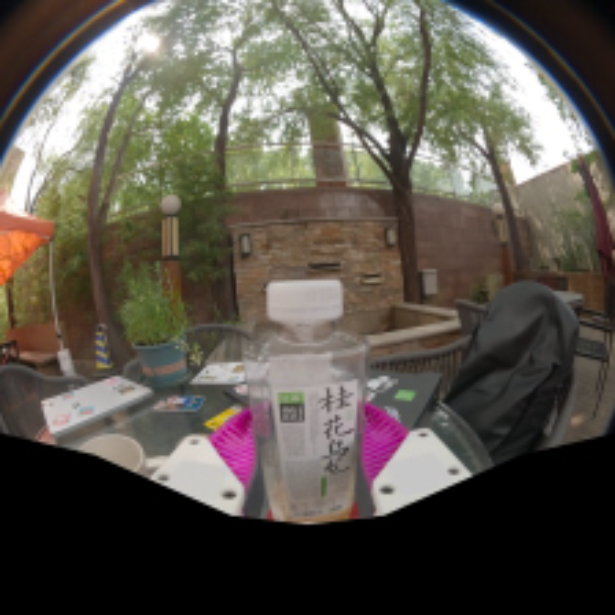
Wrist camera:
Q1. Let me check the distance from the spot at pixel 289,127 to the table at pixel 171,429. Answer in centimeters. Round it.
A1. From the spot at pixel 289,127 to the table at pixel 171,429 it is 425 cm.

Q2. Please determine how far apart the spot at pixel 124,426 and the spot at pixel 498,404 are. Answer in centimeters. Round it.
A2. The 3D distance between the spot at pixel 124,426 and the spot at pixel 498,404 comes to 68 cm.

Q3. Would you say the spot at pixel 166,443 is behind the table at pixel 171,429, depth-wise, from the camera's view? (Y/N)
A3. N

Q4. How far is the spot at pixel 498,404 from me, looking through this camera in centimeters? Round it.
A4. The range from the camera to the spot at pixel 498,404 is 30 cm.

